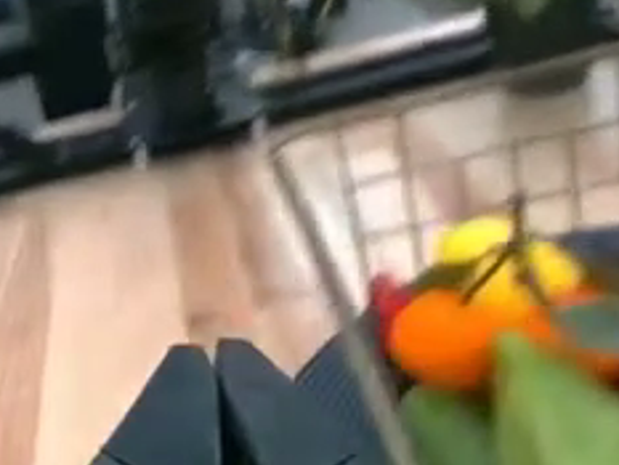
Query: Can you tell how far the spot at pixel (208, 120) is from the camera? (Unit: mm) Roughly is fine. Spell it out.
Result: Seven hundred sixty-eight millimetres.
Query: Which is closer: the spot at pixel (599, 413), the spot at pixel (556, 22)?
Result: The spot at pixel (599, 413).
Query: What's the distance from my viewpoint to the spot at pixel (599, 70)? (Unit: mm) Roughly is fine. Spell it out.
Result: Seven hundred sixty-six millimetres.
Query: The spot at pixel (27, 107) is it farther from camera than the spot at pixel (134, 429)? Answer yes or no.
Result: Yes.
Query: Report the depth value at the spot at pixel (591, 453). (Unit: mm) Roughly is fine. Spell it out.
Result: Two hundred seventy-eight millimetres.
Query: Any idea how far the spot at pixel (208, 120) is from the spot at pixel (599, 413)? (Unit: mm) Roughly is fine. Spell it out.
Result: Five hundred thirty millimetres.
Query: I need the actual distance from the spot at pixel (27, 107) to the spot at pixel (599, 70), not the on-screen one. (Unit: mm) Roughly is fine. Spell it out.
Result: Seven hundred thirty-two millimetres.
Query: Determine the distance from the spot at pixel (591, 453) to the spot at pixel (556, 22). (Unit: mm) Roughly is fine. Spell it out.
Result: Four hundred eighty-five millimetres.
